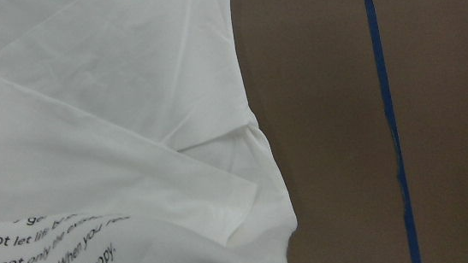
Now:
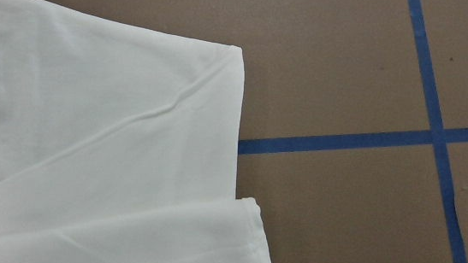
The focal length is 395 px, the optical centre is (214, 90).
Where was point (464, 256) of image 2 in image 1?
[374, 13]
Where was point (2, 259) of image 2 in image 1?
[100, 30]
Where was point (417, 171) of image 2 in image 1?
out of view
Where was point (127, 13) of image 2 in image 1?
out of view
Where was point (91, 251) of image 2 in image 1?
[149, 23]
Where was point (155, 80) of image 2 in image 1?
out of view
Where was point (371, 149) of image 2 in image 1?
out of view
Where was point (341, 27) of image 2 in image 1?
out of view
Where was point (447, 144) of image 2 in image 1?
out of view
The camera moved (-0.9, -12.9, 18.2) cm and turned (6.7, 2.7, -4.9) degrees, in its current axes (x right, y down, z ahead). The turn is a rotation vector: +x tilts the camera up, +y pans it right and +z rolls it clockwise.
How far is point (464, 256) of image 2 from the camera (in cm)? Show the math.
Same point in image 1: (374, 13)
Lens distortion: small
Without the rotation = (374, 13) rotated by (-6.7, -2.7, 4.9) degrees = (355, 74)
Shift in y = 74 - 256 = -182 px
Pixels from centre = 74 - 90 = -16 px
Depth = (focal length * move down - pixels from centre * move ahead) / shift = (395 * (-12.9) - (-16) * 18.2) / (-182) = (-5095.5 - (-291.2)) / (-182) = -4804.3 / (-182) = 26.4 cm
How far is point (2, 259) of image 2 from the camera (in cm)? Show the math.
Same point in image 1: (100, 30)
Lens distortion: small
Without the rotation = (100, 30) rotated by (-6.7, -2.7, 4.9) degrees = (85, 66)
Shift in y = 66 - 259 = -193 px
Pixels from centre = 66 - 90 = -24 px
Depth = (focal length * move down - pixels from centre * move ahead) / shift = (395 * (-12.9) - (-24) * 18.2) / (-193) = (-5095.5 - (-436.8)) / (-193) = -4658.7 / (-193) = 24.1 cm
